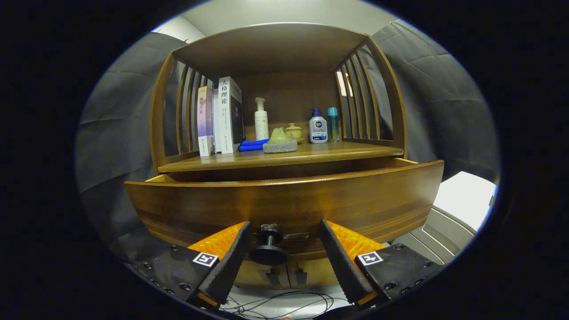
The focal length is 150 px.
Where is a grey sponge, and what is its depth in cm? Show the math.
Position in the image: (285, 147)
Edge pixels: (263, 149), (297, 144)
Size in the image = sqrt((297 - 263)**2 + (149 - 144)**2) = 34 px
True size ~ 7.3 cm
Depth = focal length * true size / size in the image = 150 * 7.3 / 34 = 32.2 cm
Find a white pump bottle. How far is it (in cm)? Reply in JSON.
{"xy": [261, 121], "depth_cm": 44.5}
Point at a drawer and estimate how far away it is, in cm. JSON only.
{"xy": [372, 194], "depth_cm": 13.6}
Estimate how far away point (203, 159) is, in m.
0.294
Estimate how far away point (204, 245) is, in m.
0.084
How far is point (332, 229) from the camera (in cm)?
12.0
